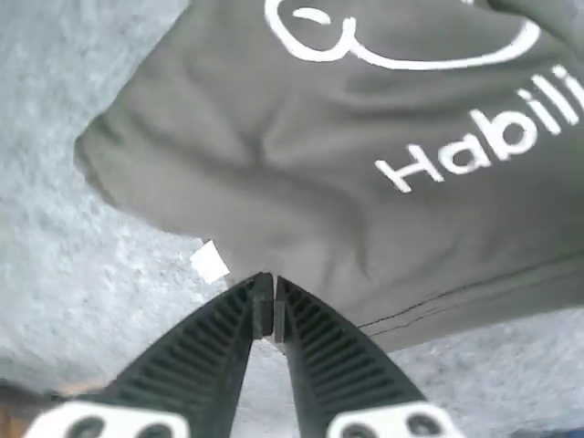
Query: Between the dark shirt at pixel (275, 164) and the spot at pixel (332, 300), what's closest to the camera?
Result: Looks like the dark shirt at pixel (275, 164).
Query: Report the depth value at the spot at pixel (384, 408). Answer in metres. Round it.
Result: I'd estimate 0.08 m.
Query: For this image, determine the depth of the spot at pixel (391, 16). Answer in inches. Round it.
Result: 5 in or so.
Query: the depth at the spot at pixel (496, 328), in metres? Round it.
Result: The camera is 0.21 m from the spot at pixel (496, 328).
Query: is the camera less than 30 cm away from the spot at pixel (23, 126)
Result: Yes
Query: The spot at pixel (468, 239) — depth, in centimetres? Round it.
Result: 17 cm, roughly.
